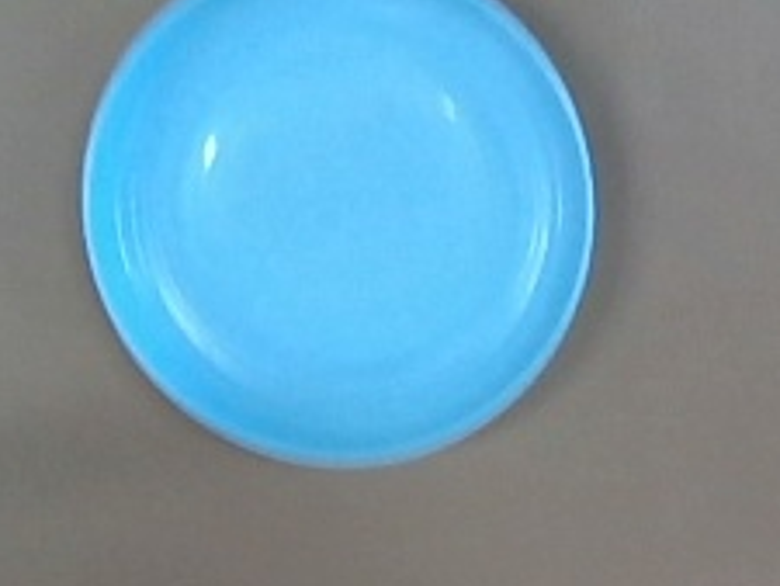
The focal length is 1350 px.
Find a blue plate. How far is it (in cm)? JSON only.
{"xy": [338, 150], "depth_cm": 53.3}
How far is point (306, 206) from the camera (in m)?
0.54
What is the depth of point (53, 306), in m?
0.55
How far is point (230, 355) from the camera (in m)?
0.55
